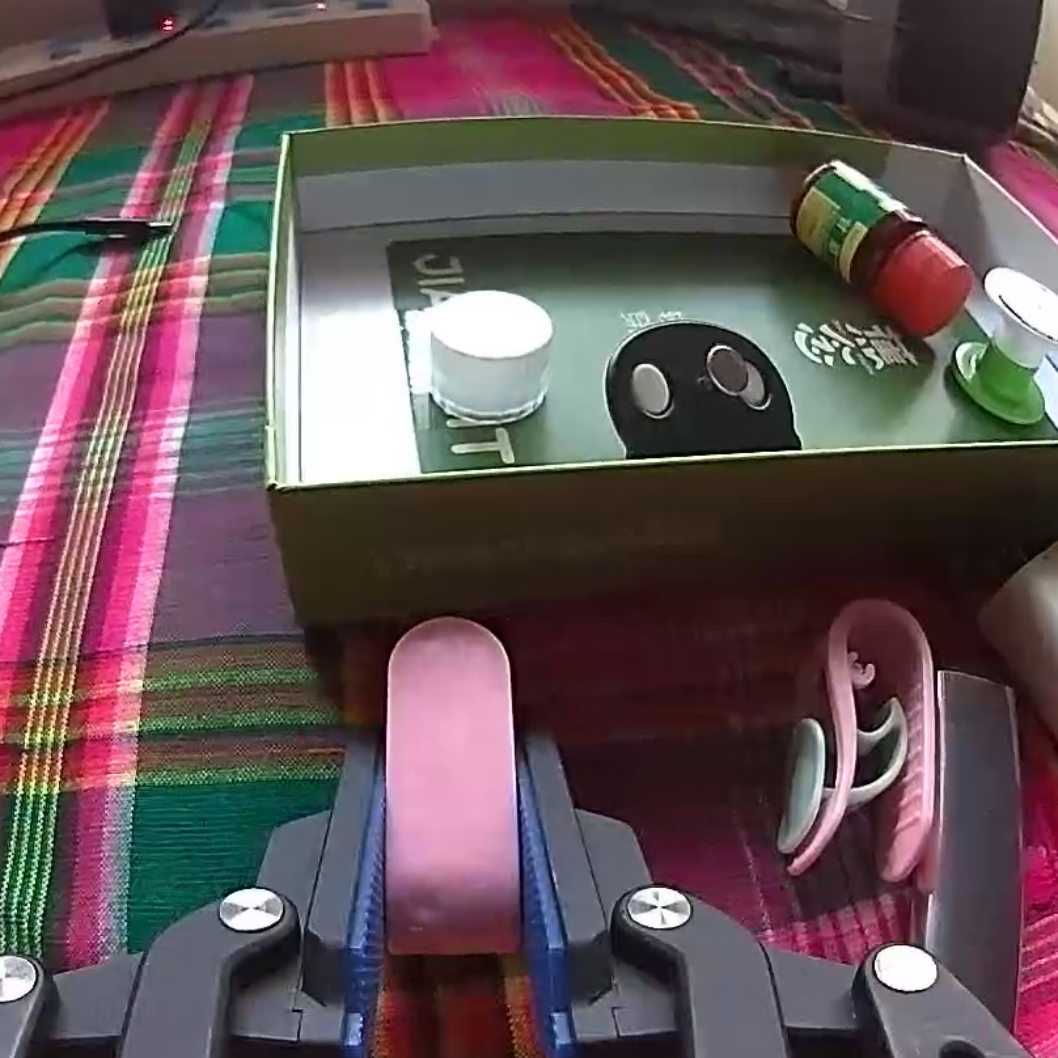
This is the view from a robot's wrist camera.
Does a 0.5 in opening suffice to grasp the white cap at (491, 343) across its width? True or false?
False.
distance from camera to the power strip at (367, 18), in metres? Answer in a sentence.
From where the picture was taken, the power strip at (367, 18) is about 0.347 m away.
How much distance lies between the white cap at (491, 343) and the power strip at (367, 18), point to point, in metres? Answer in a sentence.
The power strip at (367, 18) lies at a distance from the white cap at (491, 343) of about 0.294 m.
